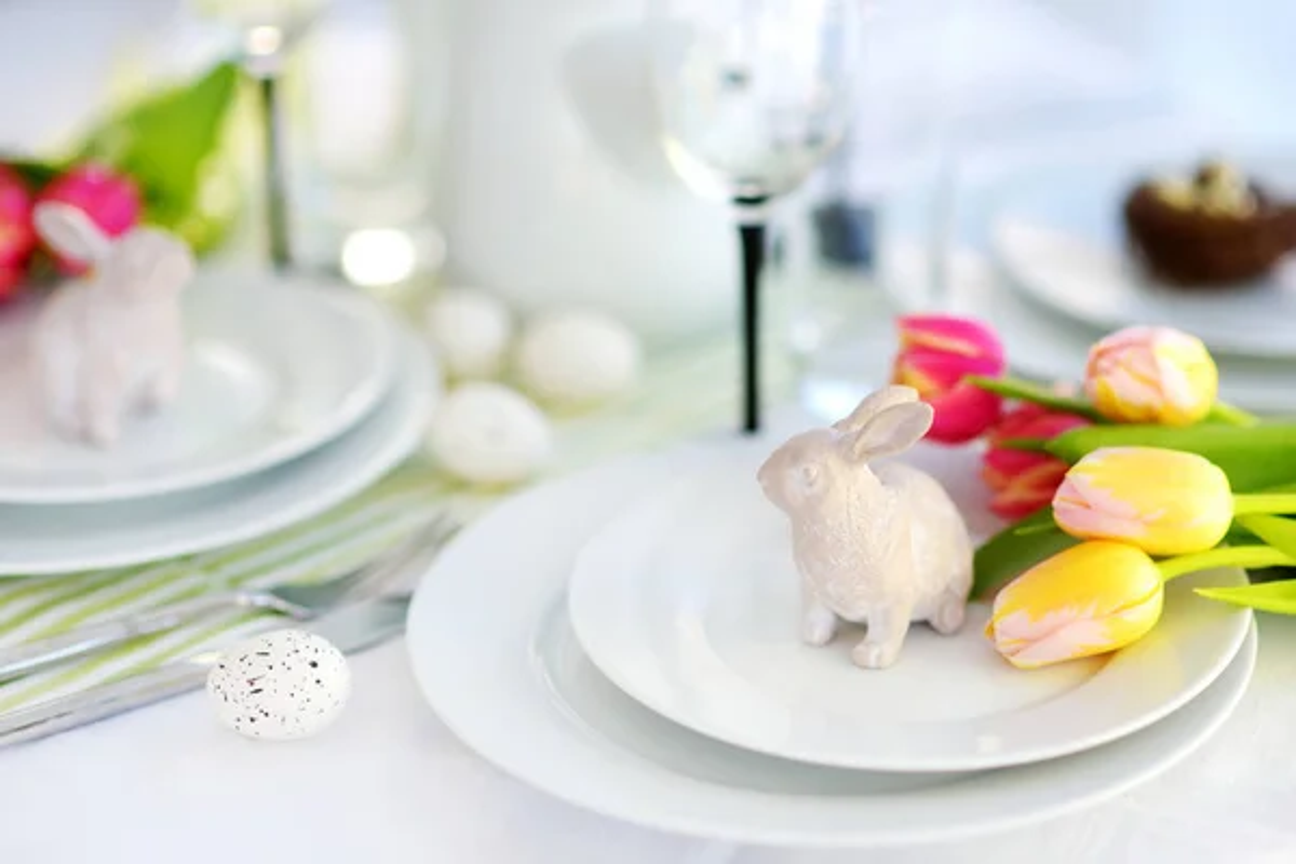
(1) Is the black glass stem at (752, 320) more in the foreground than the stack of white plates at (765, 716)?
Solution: Nope
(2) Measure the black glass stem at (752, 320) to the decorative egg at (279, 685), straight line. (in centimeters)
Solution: ~29.8 cm
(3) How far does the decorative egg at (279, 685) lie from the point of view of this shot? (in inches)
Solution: ~31.5 in
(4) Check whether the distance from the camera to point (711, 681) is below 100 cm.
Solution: Yep
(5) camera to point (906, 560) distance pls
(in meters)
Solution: ~0.814 m
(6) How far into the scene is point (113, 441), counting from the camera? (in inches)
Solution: ~38.8 in
